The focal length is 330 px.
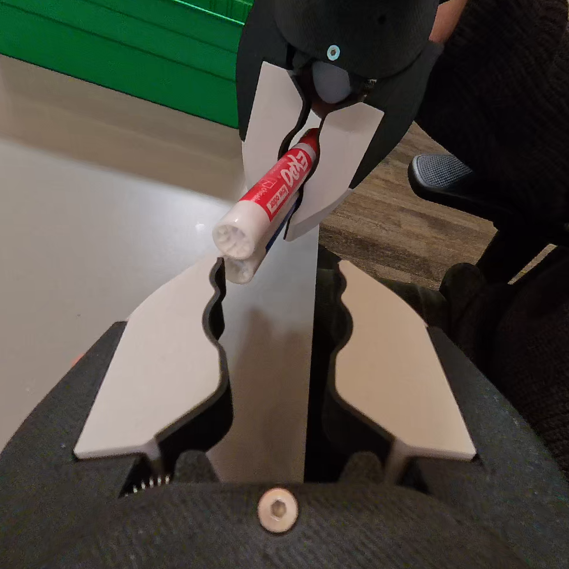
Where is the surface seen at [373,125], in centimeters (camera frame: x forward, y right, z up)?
(16.5, 4.4, 7.9)

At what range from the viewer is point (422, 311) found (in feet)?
1.143

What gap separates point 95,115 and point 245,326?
27.5 cm

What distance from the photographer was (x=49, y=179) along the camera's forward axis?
0.846 ft

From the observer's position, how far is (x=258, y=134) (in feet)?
0.596

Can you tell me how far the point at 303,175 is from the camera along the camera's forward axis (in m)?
0.178

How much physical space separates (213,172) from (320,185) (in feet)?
0.559

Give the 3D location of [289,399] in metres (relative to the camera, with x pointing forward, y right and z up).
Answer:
(0.199, 0.003, -0.069)

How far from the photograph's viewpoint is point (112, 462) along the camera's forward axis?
60mm

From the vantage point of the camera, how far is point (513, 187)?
11.65 inches

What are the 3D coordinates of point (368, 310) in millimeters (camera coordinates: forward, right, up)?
(98, 25, -7)

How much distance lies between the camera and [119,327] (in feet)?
0.297

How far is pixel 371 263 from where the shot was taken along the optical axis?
1409mm

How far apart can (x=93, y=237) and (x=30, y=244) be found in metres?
0.037

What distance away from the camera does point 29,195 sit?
9.56 inches
